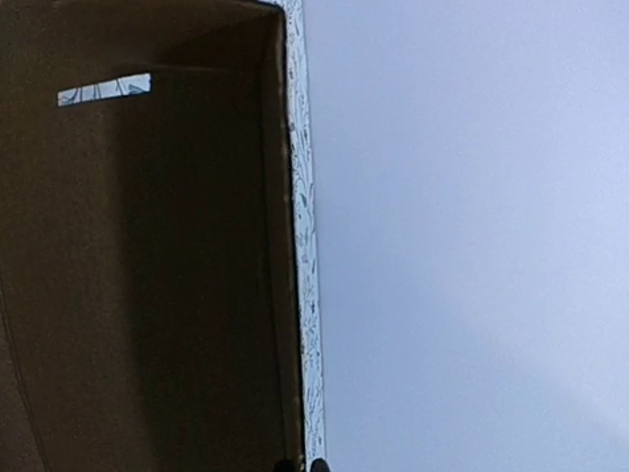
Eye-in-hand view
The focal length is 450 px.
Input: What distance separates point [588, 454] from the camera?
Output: Roughly 23in
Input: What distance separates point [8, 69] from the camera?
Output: Roughly 5in
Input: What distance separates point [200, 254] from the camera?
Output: Roughly 5in
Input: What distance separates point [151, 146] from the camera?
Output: Roughly 5in
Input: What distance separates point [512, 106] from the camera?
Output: Roughly 23in
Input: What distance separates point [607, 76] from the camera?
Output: Roughly 21in
